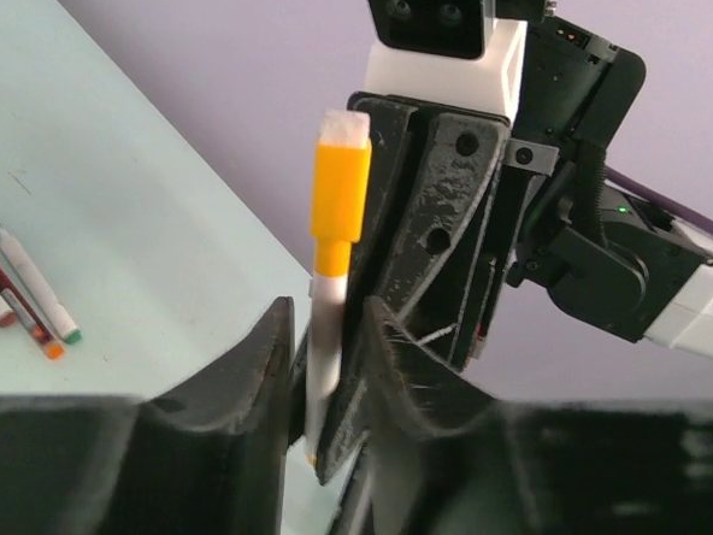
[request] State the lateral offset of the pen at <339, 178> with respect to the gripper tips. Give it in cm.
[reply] 0.3 centimetres to the right
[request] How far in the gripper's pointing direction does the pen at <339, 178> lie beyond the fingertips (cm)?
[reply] 0.6 centimetres
